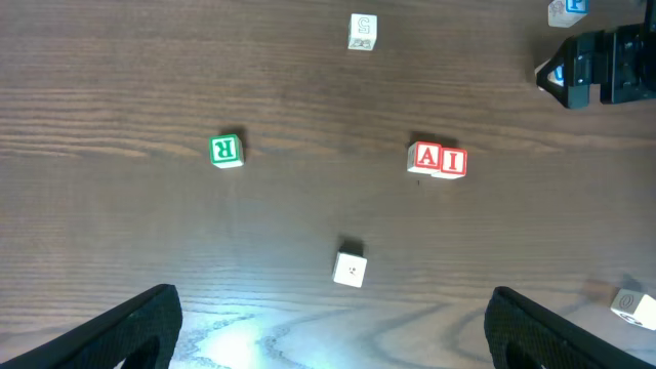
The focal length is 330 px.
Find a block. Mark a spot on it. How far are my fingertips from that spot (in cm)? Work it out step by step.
Where the fingertips would meet: pixel (327, 302), depth ~ 9.5 cm
Block: pixel (363, 26), depth ~ 38.5 cm
Forward = object depth - fingertip depth = 38.5 - 9.5 = 29.0 cm
Right of the fingertips ~ 3.9 cm
Down from the fingertips ~ -21.8 cm
Total distance = sqrt(forward**2 + right**2 + down**2) = sqrt(29.0**2 + 3.9**2 + (-21.8)**2) = 36.5 cm
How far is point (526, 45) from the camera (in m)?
0.431
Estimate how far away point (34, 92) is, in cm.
38.2
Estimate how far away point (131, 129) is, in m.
0.385
